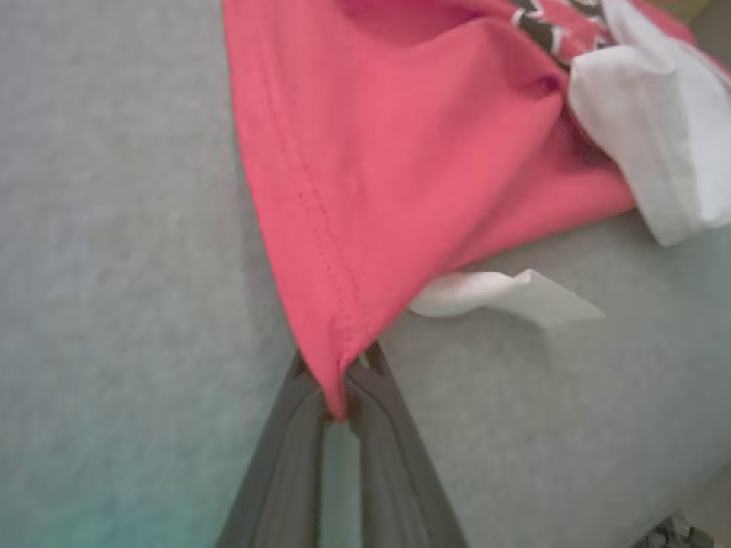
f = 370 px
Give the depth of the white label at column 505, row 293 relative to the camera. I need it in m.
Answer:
Roughly 0.12m.
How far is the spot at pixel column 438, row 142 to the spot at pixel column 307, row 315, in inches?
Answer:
Roughly 3in.
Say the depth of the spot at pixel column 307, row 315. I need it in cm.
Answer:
Roughly 9cm.
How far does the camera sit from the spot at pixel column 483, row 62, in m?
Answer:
Roughly 0.15m.
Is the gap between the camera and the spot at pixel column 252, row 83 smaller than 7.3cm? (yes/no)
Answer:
No.
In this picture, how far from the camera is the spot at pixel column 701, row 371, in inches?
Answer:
Roughly 7in.
